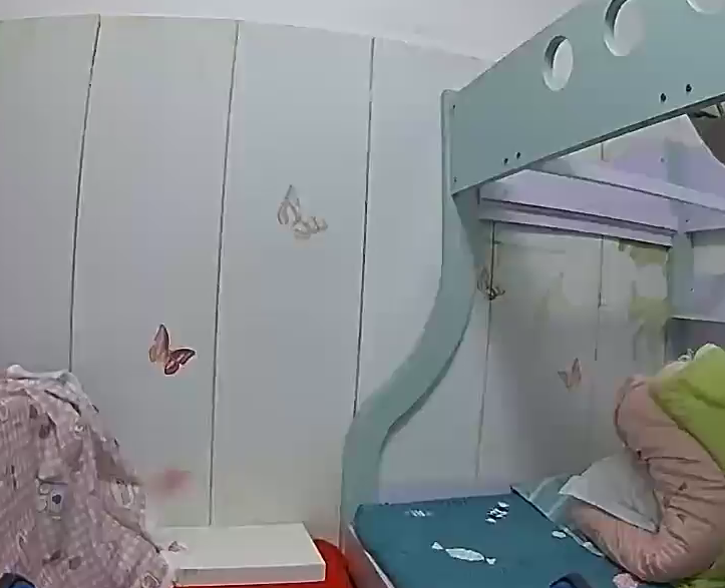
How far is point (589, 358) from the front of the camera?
6.334 feet

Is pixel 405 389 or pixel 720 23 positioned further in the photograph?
pixel 405 389

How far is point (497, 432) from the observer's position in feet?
6.045

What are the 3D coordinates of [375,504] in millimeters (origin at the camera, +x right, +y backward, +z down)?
(44, -1715, 602)

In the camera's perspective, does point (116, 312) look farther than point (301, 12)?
No

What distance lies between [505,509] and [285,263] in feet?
3.132

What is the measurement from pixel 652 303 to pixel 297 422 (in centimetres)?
128.6

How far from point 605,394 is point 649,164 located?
2.691 feet

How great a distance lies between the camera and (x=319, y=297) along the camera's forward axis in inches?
67.52

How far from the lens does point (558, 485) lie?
1.746 m

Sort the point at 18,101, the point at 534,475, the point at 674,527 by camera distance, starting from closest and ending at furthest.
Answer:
the point at 674,527
the point at 18,101
the point at 534,475

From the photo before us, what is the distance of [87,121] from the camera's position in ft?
5.103

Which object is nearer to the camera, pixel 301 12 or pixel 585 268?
pixel 301 12

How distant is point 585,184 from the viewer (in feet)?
6.253

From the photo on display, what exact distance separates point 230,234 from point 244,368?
0.367 metres

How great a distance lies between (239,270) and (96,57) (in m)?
0.754

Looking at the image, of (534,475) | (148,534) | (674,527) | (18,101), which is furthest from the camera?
(534,475)

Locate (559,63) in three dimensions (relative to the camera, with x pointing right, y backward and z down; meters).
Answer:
(0.445, -1.283, -0.529)

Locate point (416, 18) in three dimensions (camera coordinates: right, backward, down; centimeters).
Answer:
(18.7, -183.0, -88.0)

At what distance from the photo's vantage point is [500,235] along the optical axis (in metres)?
1.860

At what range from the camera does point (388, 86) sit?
178.5cm

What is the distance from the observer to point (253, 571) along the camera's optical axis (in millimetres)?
1346

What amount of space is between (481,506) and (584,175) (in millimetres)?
976
